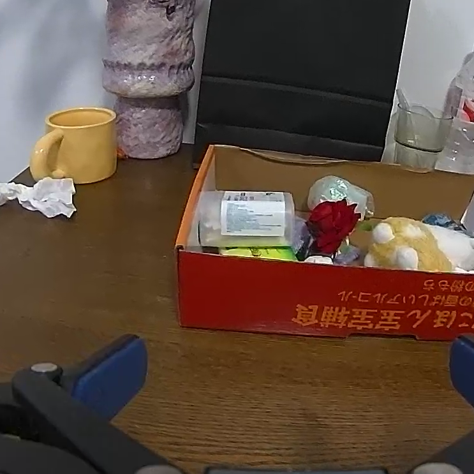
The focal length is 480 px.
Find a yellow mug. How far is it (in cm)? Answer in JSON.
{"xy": [78, 145], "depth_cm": 53.4}
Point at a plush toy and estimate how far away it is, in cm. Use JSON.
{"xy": [420, 244], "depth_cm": 40.7}
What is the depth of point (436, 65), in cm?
69.9
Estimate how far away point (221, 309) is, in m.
0.35
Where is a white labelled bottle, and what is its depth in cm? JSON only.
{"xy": [245, 214], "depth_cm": 41.3}
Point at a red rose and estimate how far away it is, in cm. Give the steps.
Location: (333, 222)
Edge pixels: (312, 251), (345, 199)
Size in pixels = sqrt((345 - 312)**2 + (251 - 199)**2) = 62 px
Real size ~ 6.1 cm
Distance = focal length * real size / size in pixels = 480 * 6.1 / 62 = 47.2 cm
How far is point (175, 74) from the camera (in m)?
0.61
